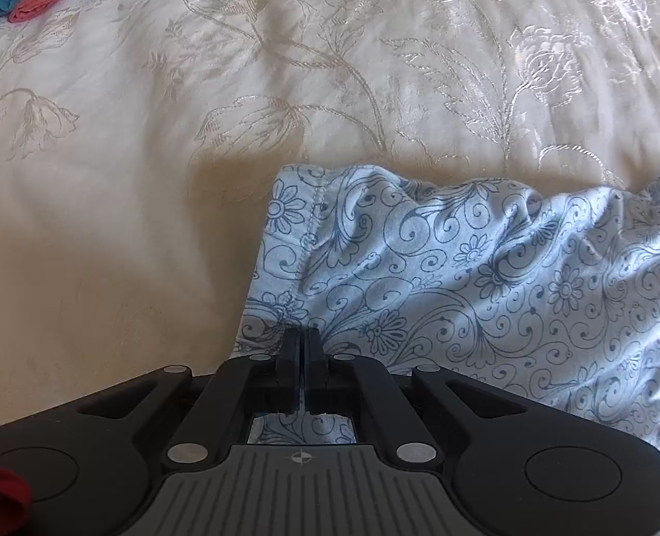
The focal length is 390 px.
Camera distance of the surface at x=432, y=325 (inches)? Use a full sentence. Along the camera's viewing axis, the surface at x=432, y=325 is 5.7 in out.
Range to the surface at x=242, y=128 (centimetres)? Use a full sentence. The camera is separated from the surface at x=242, y=128 by 16.8 cm.
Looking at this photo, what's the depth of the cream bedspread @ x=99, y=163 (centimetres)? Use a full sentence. Looking through the camera, the cream bedspread @ x=99, y=163 is about 16.3 cm away.
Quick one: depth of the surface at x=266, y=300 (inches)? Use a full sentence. The surface at x=266, y=300 appears at a camera distance of 5.4 in.
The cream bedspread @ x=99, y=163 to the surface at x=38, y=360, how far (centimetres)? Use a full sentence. distance from the cream bedspread @ x=99, y=163 to the surface at x=38, y=360 is roughly 10.3 cm
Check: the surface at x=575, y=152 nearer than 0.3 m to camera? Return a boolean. True
